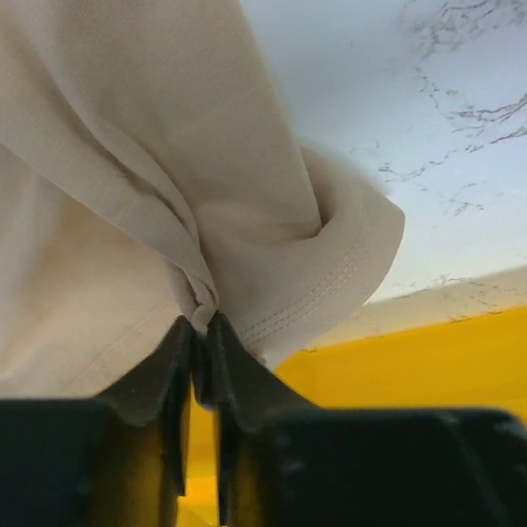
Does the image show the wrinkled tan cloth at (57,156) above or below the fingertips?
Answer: above
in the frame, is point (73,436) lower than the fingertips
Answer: yes
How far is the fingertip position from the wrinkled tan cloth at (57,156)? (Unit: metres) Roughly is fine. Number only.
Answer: 0.08
